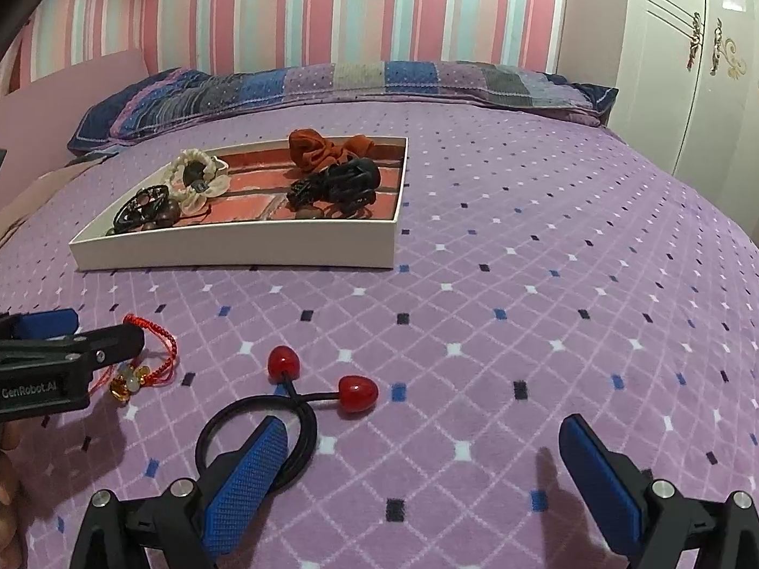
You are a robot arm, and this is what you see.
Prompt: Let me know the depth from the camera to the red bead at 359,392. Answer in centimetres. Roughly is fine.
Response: The camera is 13 cm from the red bead at 359,392.

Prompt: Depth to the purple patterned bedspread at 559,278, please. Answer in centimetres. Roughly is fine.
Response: I'd say 21 cm.

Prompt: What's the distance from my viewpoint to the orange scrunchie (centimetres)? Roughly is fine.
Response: About 30 cm from the camera.

